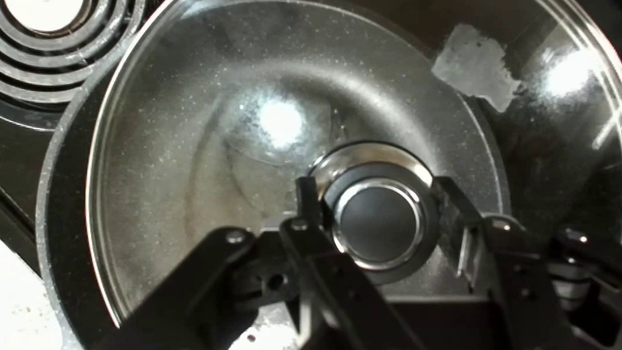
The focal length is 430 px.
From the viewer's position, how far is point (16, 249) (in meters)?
0.301

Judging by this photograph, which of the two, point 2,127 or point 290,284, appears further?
point 2,127

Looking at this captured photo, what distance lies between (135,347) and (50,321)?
354mm

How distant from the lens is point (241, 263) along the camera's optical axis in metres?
0.110

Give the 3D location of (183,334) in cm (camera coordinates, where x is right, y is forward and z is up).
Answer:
(-2.5, 8.4, -3.1)

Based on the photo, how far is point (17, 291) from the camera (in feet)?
1.183

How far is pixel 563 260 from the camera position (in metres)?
0.119

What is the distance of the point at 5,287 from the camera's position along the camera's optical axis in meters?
0.360

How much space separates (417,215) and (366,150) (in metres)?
0.031

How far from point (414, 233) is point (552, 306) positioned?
71 millimetres

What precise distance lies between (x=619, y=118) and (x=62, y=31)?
0.331 metres

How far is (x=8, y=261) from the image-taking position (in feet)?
1.172

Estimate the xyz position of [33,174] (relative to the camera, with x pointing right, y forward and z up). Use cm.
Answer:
(-19.9, 30.2, 0.0)

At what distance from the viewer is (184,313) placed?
8.9cm

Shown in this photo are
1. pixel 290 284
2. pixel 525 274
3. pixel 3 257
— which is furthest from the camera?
pixel 3 257

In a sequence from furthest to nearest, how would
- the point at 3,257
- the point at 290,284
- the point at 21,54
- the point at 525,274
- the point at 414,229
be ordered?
1. the point at 3,257
2. the point at 21,54
3. the point at 414,229
4. the point at 290,284
5. the point at 525,274

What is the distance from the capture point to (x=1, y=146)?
29.8cm

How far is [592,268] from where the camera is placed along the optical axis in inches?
4.43

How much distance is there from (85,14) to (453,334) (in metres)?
0.308

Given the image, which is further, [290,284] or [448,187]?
[448,187]

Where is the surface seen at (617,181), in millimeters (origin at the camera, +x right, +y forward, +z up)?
(143, 205, -3)

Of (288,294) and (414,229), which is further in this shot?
(414,229)
